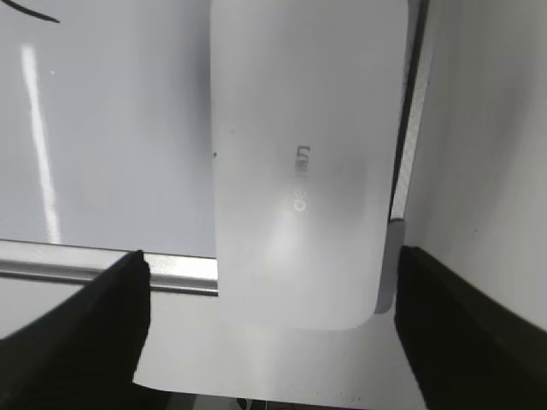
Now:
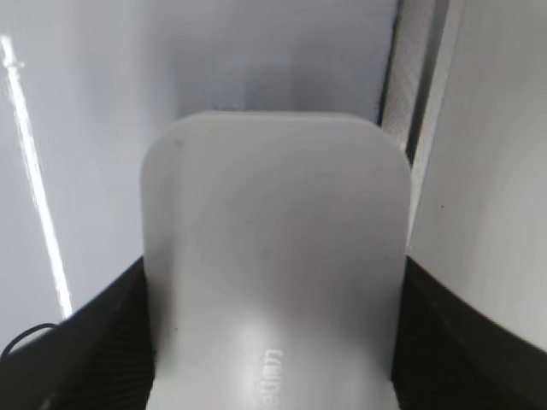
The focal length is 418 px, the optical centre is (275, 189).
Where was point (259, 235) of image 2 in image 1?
out of view
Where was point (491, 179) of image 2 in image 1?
out of view
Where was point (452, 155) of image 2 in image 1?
out of view
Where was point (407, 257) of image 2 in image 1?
on the gripper
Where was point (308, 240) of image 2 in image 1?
out of view
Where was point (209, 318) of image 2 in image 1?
out of view
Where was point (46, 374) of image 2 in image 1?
on the gripper
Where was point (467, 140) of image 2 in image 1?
out of view
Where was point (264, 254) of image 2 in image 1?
out of view
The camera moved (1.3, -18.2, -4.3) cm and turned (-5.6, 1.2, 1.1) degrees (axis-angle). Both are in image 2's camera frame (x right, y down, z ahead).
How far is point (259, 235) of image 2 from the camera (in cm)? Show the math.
In image 1: out of view, so can't triangulate
Depth by eye ≈ 10.3 cm
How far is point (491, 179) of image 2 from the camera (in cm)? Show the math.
In image 1: out of view, so can't triangulate
Depth by eye ≈ 15.0 cm
